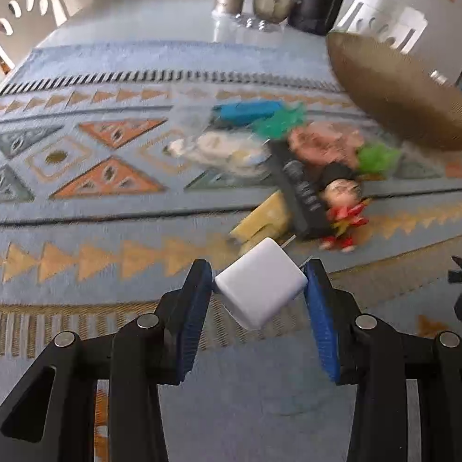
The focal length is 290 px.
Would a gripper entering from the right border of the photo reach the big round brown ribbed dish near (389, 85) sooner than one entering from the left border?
Yes

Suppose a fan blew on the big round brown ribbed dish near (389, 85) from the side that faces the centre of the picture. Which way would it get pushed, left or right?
Right

